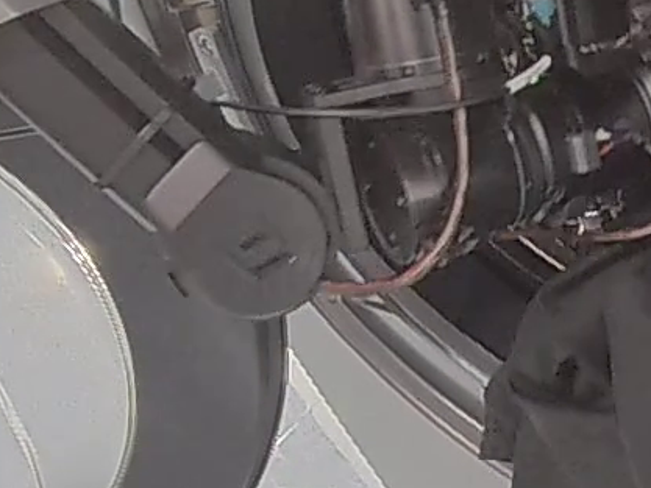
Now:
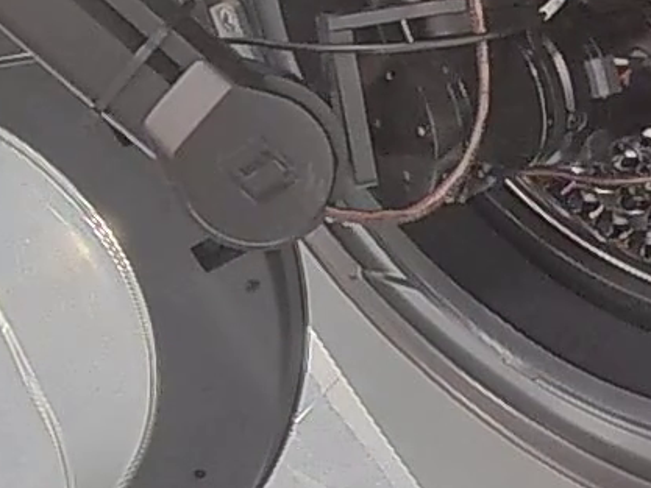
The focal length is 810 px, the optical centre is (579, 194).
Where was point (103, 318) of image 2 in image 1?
[80, 342]
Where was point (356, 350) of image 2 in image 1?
[337, 371]
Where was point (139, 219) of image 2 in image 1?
[119, 249]
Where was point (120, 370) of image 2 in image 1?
[98, 395]
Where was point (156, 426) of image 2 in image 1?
[135, 453]
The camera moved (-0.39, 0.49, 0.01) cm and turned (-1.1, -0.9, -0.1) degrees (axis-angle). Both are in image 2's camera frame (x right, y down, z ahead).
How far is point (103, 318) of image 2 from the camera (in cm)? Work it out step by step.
Match in image 1: (80, 342)
Lens distortion: too large to triangulate
Estimated depth: about 37.4 cm
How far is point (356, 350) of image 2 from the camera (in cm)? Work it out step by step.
Match in image 1: (337, 371)
Lens distortion: too large to triangulate
Estimated depth: about 51.2 cm
